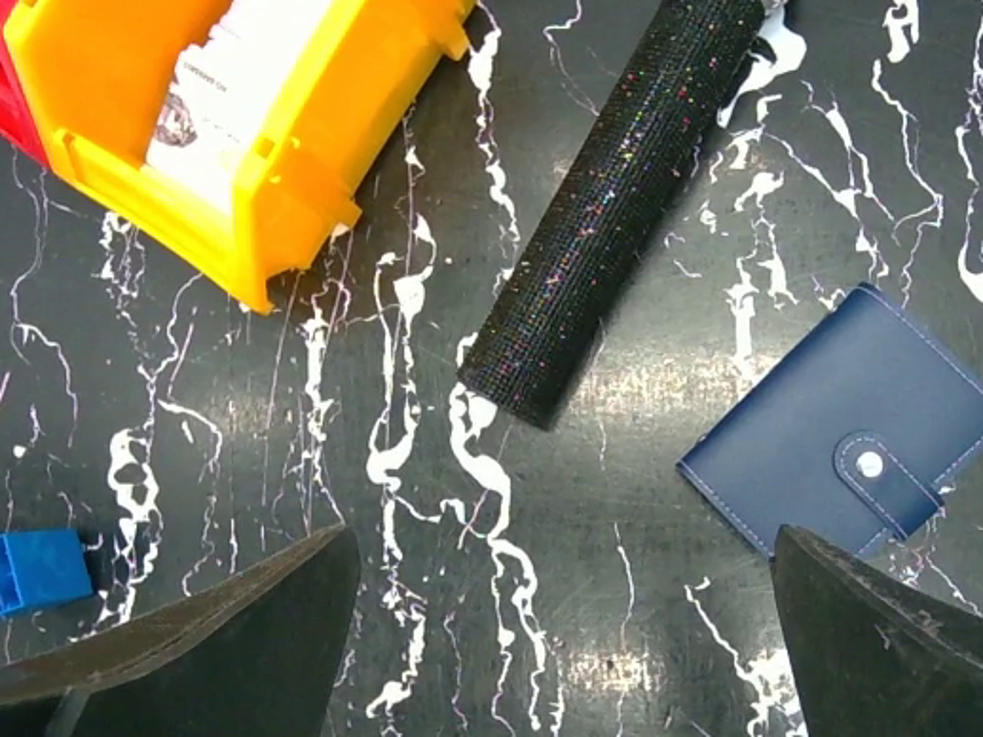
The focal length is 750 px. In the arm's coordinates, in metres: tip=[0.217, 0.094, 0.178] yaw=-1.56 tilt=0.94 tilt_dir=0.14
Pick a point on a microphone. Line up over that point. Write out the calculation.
Microphone: at (534, 344)
Spot straight below the gripper: (632, 523)
Gap right in the picture ≈ -0.036 m
Gap up in the picture ≈ 0.070 m
Picture right, in the arm's axes = (cos(yaw), sin(yaw)) = (cos(-1.56), sin(-1.56)) = (0.011, -1.000)
Picture up, in the arm's axes = (-sin(yaw), cos(yaw)) = (1.000, 0.011)
Move = gap right * picture right + gap up * picture up = -0.036 * (0.011, -1.000) + 0.070 * (1.000, 0.011) = (0.070, 0.037) m
Goal = tip + move = (0.217, 0.094) + (0.070, 0.037) = (0.287, 0.131) m
Length of the move = sqrt(0.070^2 + 0.037^2) = 0.079 m
Lined up already (within 0.02 m)? 0.079 >= 0.02, so no
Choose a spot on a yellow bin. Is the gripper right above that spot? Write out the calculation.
Yellow bin: at (95, 50)
Spot straight below the gripper: (632, 523)
Gap right in the picture ≈ -0.215 m
Gap up in the picture ≈ 0.191 m
Picture right, in the arm's axes = (cos(yaw), sin(yaw)) = (cos(-1.56), sin(-1.56)) = (0.011, -1.000)
Picture up, in the arm's axes = (-sin(yaw), cos(yaw)) = (1.000, 0.011)
Move = gap right * picture right + gap up * picture up = -0.215 * (0.011, -1.000) + 0.191 * (1.000, 0.011) = (0.189, 0.217) m
Goal = tip + move = (0.217, 0.094) + (0.189, 0.217) = (0.406, 0.311) m
Length of the move = sqrt(0.189^2 + 0.217^2) = 0.288 m
Lined up (within 0.02 m)? 0.288 >= 0.02, so no
